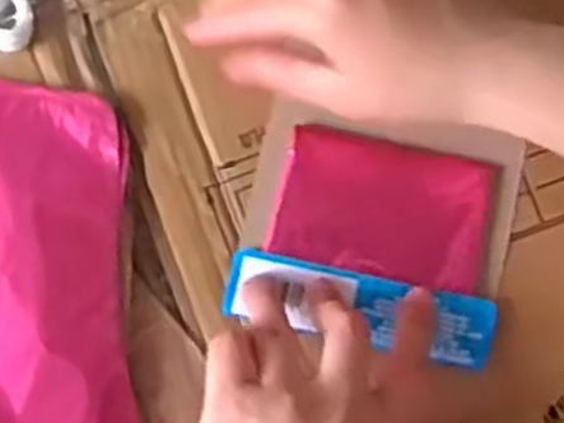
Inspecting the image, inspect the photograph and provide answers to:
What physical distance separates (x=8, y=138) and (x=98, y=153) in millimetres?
40

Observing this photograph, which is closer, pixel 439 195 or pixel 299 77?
pixel 299 77

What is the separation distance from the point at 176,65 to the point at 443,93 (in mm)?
135

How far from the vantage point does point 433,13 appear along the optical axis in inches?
14.21

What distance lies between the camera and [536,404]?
1.386 ft

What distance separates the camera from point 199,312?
1.389 feet

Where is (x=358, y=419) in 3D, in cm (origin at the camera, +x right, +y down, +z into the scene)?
(2.8, 7.7, 36.3)

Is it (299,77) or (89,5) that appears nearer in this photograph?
(299,77)

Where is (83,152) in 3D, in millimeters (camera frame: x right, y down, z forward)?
(-87, -26, 427)

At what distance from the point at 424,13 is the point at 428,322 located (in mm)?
133

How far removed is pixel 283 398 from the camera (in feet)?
1.17

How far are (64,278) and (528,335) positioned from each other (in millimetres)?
202

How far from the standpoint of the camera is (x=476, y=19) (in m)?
0.37

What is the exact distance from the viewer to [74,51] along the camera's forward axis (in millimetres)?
443

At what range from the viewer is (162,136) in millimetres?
437

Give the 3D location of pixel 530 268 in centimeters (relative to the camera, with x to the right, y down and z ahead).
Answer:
(10.9, 2.5, 43.1)

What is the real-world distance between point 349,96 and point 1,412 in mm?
193

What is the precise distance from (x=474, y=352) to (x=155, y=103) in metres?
0.18

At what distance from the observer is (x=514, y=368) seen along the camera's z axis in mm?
425

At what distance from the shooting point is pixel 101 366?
41.0 centimetres
